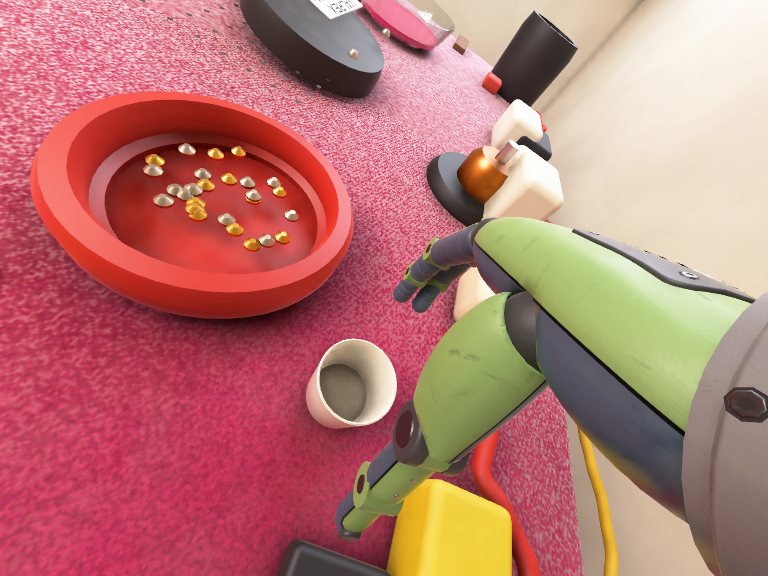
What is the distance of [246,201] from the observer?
34.7cm

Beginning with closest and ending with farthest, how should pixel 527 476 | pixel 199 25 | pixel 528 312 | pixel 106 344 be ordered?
1. pixel 528 312
2. pixel 106 344
3. pixel 527 476
4. pixel 199 25

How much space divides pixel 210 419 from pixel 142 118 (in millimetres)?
301

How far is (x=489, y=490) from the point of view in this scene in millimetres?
269

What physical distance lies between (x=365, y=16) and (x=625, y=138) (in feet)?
4.00

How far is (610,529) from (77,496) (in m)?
0.51

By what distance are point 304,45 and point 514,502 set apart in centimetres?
71.0

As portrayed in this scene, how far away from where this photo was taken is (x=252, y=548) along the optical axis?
0.21m

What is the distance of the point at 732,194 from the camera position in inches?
31.69

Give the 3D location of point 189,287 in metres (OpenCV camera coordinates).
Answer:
(-0.148, 0.000, 0.225)

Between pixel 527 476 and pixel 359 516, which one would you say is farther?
pixel 527 476

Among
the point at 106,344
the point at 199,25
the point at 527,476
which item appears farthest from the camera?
the point at 199,25

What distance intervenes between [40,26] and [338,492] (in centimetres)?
61.9

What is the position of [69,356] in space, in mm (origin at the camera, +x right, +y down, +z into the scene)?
(-231, 50, 217)

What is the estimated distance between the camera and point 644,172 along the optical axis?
1.12m

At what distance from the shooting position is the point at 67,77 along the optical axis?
33.3 cm

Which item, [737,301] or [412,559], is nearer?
[737,301]

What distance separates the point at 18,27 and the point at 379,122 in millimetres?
486

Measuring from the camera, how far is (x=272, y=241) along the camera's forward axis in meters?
0.30

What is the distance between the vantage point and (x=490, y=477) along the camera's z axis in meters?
0.28

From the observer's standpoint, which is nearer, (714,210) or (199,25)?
(199,25)

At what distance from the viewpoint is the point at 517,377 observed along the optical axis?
7.5 cm

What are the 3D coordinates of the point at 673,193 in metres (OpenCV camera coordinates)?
(0.948, -0.310, 0.966)
